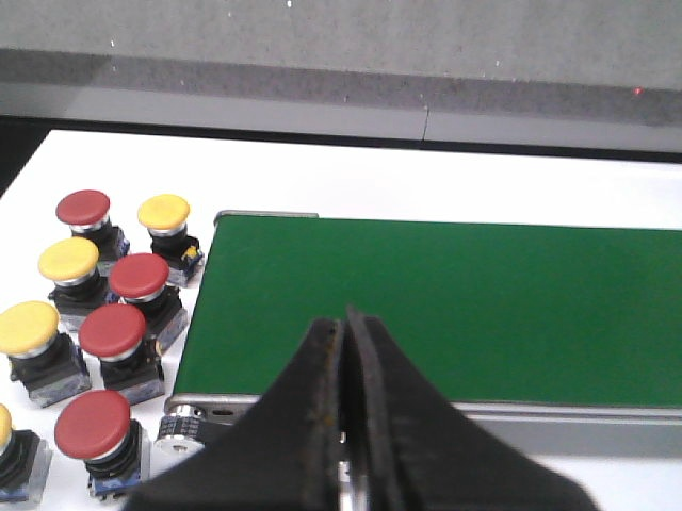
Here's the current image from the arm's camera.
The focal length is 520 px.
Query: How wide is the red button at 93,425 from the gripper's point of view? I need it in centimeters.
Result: Close to 3.7 centimeters.
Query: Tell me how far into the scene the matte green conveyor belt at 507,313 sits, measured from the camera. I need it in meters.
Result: Approximately 0.347 meters.
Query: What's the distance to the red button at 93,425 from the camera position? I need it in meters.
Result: About 0.278 meters.
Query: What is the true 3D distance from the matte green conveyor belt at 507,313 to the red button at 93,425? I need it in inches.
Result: Close to 10.0 inches.
